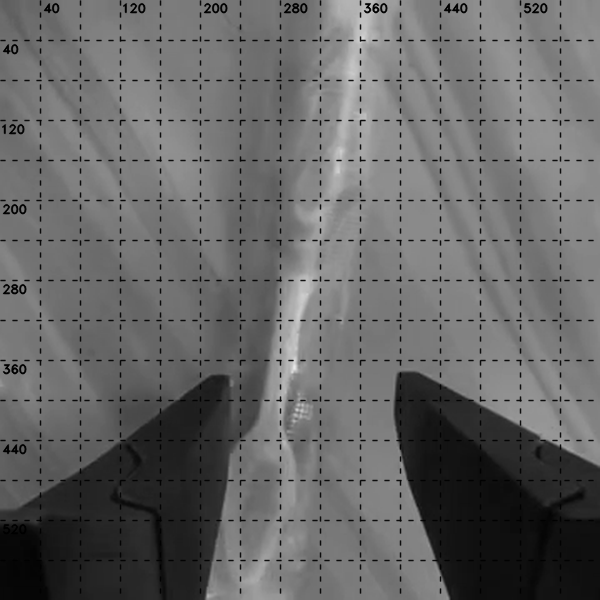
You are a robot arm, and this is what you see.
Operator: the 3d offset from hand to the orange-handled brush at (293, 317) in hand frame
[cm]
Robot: 0.6 to the left, 1.4 up, 0.5 forward
